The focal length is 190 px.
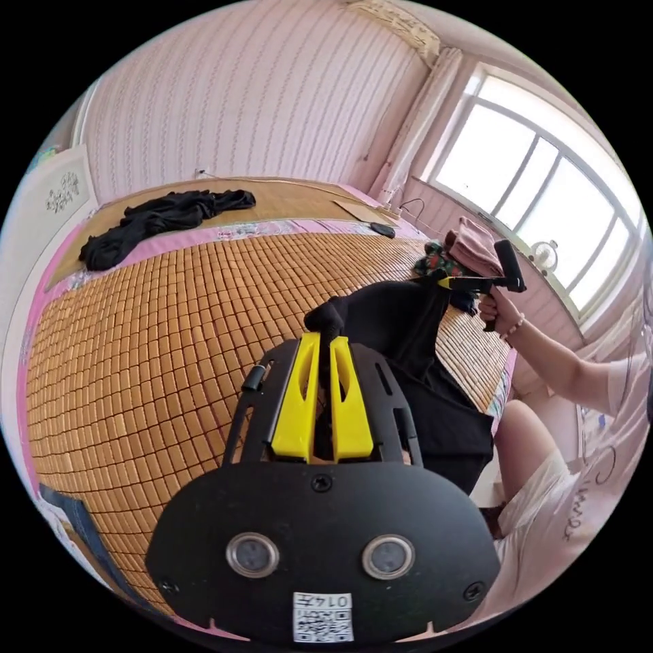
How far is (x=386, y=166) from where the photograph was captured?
1506 millimetres

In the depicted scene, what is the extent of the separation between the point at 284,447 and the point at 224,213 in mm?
905

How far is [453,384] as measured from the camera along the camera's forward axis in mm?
407

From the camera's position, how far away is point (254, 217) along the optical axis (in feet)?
2.231

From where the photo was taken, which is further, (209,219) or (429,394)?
(209,219)

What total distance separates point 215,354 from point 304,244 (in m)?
0.481

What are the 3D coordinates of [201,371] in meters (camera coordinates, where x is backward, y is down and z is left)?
(-0.282, 0.067, 0.218)

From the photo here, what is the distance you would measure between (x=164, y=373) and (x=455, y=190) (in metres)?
2.482

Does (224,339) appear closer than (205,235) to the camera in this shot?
Yes

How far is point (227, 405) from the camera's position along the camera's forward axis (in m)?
0.266

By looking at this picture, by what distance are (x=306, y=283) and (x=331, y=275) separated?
93mm

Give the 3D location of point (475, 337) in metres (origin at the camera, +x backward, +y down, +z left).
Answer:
(-0.599, 0.019, -0.555)

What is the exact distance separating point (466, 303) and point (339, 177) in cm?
174.4

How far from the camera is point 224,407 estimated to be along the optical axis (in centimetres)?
26.2

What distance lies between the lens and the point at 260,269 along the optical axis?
0.483 meters

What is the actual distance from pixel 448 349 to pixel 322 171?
1848 millimetres

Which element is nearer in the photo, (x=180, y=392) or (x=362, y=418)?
(x=362, y=418)

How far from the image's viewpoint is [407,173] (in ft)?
4.860

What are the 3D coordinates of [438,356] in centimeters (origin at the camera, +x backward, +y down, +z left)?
(-47.9, 6.5, -30.6)

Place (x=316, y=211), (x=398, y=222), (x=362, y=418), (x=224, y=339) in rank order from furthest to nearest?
1. (x=398, y=222)
2. (x=316, y=211)
3. (x=224, y=339)
4. (x=362, y=418)

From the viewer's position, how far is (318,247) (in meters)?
0.636

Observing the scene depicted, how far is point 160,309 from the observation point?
1.049 feet

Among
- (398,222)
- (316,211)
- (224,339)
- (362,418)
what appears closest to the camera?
(362,418)
